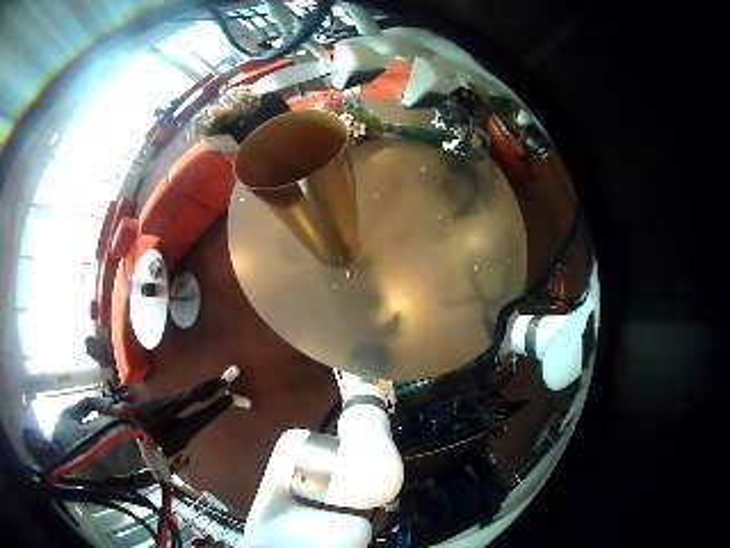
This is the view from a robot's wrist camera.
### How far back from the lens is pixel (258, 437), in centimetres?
131.1 centimetres

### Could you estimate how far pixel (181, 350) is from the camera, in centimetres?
167.2 centimetres

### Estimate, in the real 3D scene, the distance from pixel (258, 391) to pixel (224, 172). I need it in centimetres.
179.6 centimetres

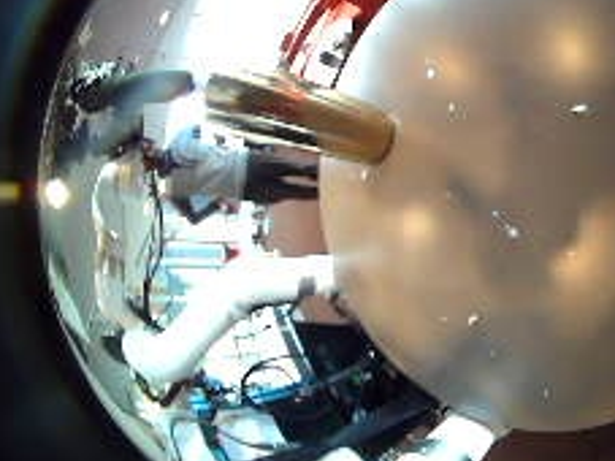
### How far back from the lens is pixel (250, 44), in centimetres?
344.2 centimetres

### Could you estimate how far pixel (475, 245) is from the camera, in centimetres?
17.3 centimetres

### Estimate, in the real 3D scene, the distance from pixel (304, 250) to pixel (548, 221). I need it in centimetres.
273.1 centimetres

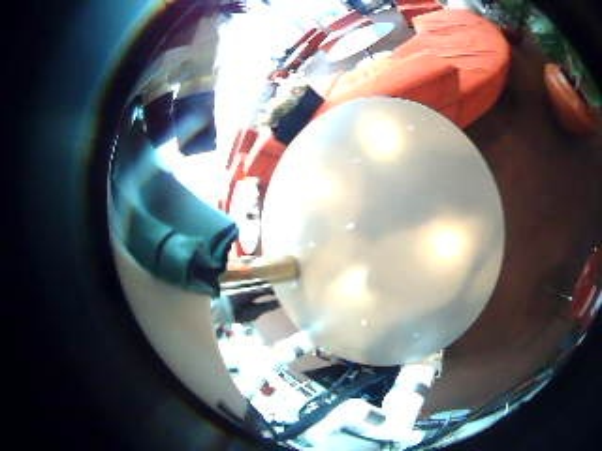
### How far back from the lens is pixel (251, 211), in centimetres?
148.7 centimetres

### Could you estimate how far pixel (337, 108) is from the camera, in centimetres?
45.7 centimetres

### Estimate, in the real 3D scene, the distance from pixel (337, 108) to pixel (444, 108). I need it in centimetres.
60.2 centimetres

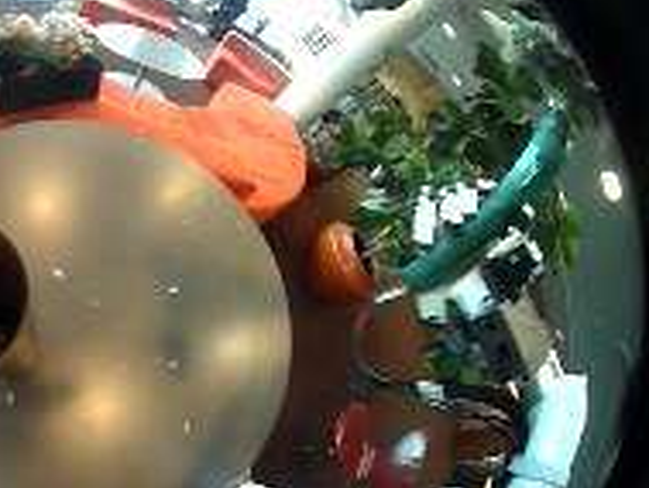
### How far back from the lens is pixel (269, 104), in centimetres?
256.4 centimetres

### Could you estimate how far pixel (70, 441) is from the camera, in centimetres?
16.0 centimetres

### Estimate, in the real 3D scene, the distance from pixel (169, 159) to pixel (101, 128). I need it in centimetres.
19.5 centimetres

